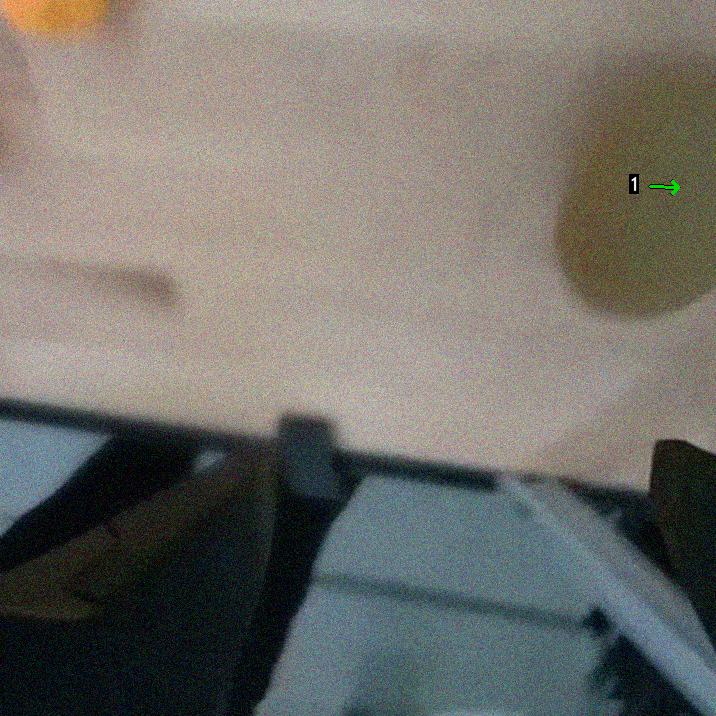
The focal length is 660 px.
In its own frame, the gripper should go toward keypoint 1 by 8.1 cm to the right and 3.2 cm up.
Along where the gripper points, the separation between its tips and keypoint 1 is 12.5 cm.
